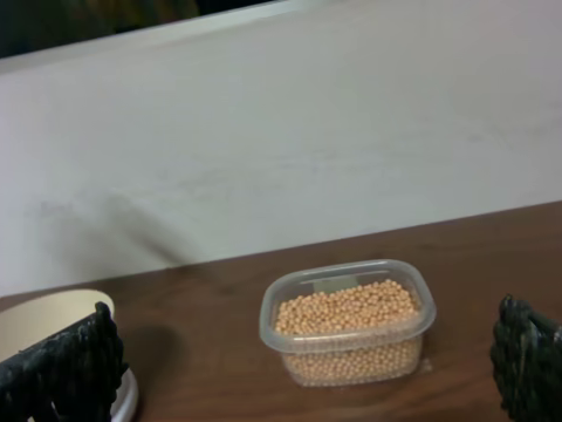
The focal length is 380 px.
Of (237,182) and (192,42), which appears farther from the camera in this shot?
(237,182)

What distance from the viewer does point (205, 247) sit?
25.44 inches

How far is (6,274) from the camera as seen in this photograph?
674mm

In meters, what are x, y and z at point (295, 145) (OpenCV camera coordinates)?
(0.023, -0.100, 0.585)

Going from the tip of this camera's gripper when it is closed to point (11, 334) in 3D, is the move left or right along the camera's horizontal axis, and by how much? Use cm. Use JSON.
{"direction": "left", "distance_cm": 27.8}

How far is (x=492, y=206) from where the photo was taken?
0.609 meters

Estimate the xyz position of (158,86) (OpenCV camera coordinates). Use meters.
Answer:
(-0.178, -0.183, 0.563)

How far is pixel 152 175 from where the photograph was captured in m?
0.606

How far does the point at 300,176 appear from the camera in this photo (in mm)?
601

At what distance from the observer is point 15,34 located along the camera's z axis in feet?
1.999

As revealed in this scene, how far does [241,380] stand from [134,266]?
1.175 feet

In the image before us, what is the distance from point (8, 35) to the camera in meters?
0.611

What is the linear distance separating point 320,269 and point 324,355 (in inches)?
4.02

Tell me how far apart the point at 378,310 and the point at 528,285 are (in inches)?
8.00

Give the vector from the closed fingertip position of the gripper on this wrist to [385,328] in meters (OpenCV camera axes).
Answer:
(0.081, 0.061, 0.209)

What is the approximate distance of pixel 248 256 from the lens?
25.30 inches

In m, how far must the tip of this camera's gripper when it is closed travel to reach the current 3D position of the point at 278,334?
0.241

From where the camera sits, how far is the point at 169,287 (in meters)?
0.594

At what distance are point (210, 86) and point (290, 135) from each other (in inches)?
5.44

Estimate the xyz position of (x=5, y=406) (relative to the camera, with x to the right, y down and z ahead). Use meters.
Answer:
(-0.046, 0.033, 0.066)

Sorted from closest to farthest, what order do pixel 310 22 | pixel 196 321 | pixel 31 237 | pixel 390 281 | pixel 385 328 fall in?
1. pixel 385 328
2. pixel 390 281
3. pixel 196 321
4. pixel 310 22
5. pixel 31 237

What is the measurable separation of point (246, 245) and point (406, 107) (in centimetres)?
33.7

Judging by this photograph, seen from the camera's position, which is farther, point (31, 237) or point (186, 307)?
point (31, 237)

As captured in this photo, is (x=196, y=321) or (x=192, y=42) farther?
(x=192, y=42)

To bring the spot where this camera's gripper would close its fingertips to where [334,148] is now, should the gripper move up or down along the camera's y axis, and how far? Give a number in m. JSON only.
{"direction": "up", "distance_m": 0.131}

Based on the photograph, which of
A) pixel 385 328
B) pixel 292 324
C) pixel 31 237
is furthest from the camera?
pixel 31 237

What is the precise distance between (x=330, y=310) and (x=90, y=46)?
501mm
